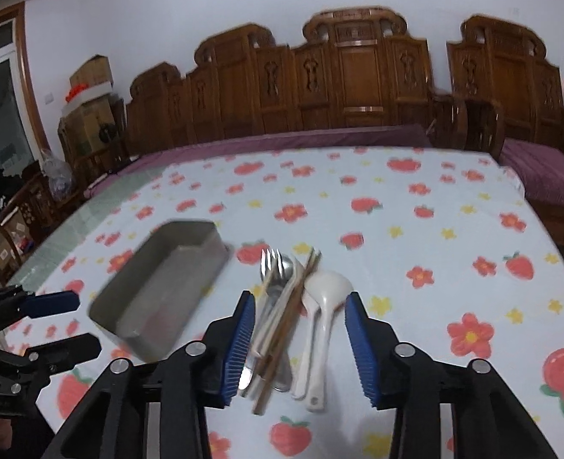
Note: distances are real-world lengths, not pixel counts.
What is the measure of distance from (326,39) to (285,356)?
137.7 cm

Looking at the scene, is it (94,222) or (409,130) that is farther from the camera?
(409,130)

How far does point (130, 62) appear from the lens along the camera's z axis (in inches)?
59.79

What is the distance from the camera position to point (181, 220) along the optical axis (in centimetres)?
39.6

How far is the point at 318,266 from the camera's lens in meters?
0.332

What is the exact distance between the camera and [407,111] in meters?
1.057

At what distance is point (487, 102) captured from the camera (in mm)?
543

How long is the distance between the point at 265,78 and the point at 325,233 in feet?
3.987

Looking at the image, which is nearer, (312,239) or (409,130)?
(312,239)

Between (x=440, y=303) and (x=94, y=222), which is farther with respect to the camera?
(x=94, y=222)

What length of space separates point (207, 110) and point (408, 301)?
157.6 centimetres

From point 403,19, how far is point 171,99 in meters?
1.490

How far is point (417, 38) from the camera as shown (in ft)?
2.920

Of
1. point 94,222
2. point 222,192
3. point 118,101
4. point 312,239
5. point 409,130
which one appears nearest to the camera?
point 312,239

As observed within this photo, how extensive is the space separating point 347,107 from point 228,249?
1.068 metres

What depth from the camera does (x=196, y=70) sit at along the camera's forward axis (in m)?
1.383

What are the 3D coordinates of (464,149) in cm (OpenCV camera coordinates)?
(51.9, -23.5, 59.7)

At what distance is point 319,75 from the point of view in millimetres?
1156

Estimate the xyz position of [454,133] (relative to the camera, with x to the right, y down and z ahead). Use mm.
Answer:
(484, -277, 596)

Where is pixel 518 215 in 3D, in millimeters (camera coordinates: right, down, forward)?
(403, -27, 312)

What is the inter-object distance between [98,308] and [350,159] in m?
0.588

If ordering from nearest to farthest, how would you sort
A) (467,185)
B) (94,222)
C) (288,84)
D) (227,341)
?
(227,341), (467,185), (94,222), (288,84)

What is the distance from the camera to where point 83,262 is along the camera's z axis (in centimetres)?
47.3
